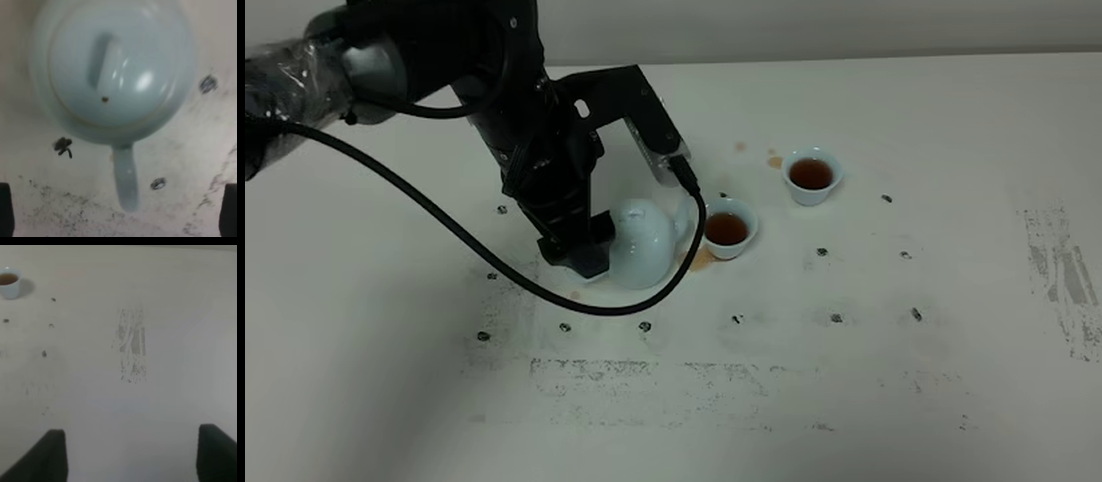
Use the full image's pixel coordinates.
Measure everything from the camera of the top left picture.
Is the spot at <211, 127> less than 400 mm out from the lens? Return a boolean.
true

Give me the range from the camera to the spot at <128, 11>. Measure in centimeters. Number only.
17.3

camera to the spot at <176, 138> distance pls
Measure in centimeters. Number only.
19.9

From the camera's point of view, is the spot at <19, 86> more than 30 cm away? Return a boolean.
false

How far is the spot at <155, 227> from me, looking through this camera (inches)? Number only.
8.6

